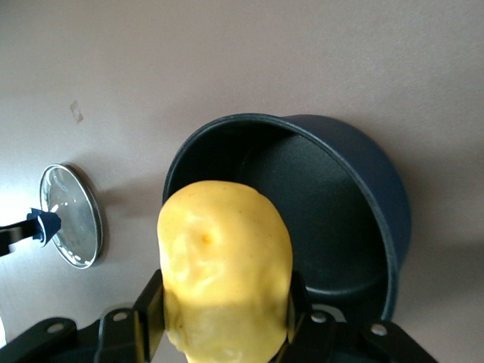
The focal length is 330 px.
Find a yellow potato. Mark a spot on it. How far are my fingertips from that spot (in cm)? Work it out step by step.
Where the fingertips would meet: at (230, 287), depth ≈ 16.4 cm
Yellow potato: at (226, 255), depth ≈ 13.1 cm
Ahead = object depth - fingertip depth = 13.1 - 16.4 = -3.3 cm
Right of the fingertips ≈ 0.1 cm
Down from the fingertips ≈ -2.5 cm
Total distance = √(ahead² + right² + down²) = √((-3.3)² + 0.1² + (-2.5)²) = 4.1 cm
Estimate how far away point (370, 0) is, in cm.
22.4
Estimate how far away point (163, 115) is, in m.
0.365
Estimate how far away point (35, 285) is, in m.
0.695
